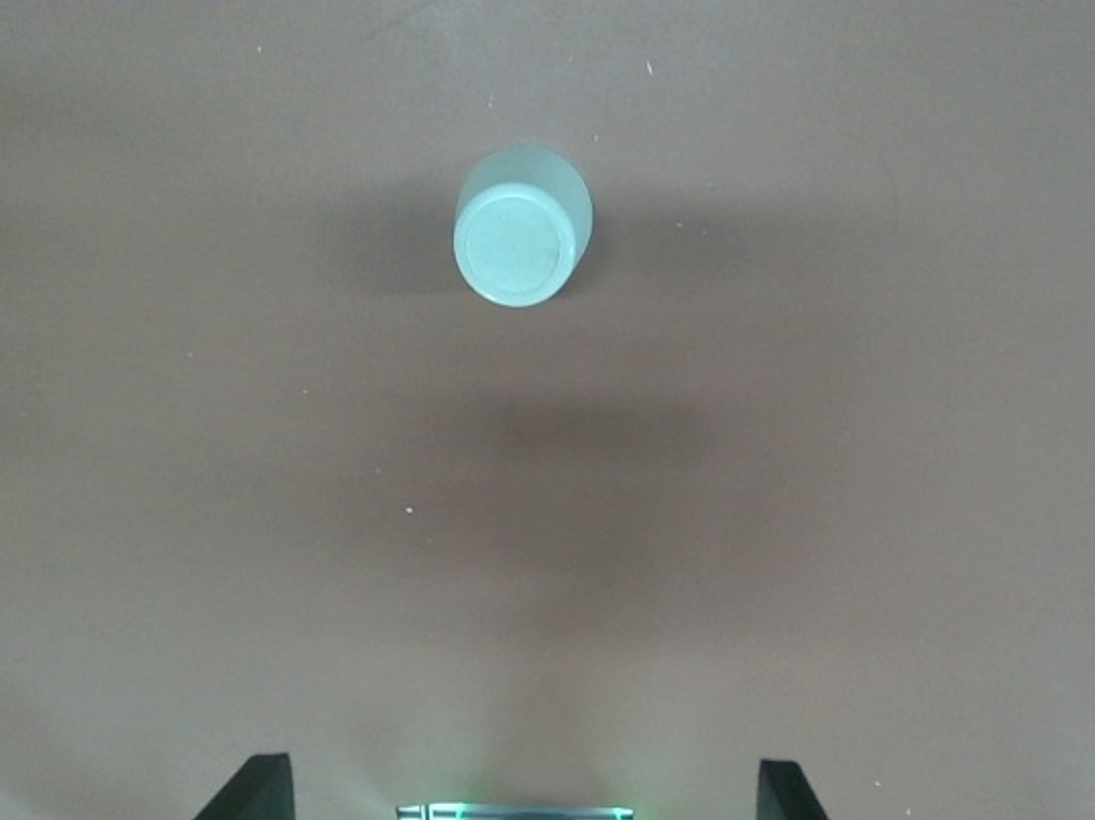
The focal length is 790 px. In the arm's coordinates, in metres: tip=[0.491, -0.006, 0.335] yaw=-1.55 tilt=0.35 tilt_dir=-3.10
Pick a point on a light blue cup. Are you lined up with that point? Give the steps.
Light blue cup: at (524, 224)
Going straight down, the gripper lands at: (554, 339)
Gap right in the image: about -0.010 m
Gap up in the image: about 0.076 m
Image right, in the arm's axes = (cos(yaw), sin(yaw)) = (cos(-1.55), sin(-1.55)) = (0.021, -1.000)
Image up, in the arm's axes = (-sin(yaw), cos(yaw)) = (1.000, 0.021)
Move = gap right * image right + gap up * image up = -0.010 * (0.021, -1.000) + 0.076 * (1.000, 0.021) = (0.076, 0.012) m
Goal = tip + move = (0.491, -0.006) + (0.076, 0.012) = (0.567, 0.006) m
Length of the move = sqrt(0.076^2 + 0.012^2) = 0.077 m
Lined up (within 0.02 m)? 0.077 >= 0.02, so no
